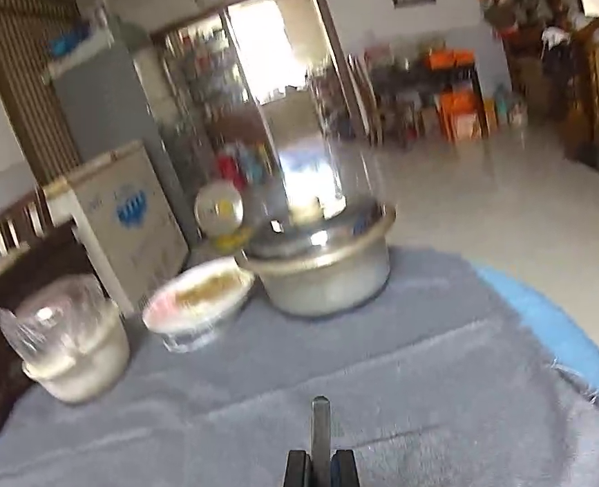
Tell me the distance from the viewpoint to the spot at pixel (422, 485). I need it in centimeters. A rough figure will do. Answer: 28 centimeters
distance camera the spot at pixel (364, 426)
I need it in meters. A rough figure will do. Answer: 0.35 meters
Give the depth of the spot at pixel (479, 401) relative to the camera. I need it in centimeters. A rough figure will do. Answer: 34 centimeters
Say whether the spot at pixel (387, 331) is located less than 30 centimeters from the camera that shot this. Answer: no
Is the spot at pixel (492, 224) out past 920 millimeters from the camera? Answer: yes
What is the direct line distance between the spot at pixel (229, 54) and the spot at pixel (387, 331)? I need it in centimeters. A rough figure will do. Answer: 453 centimeters
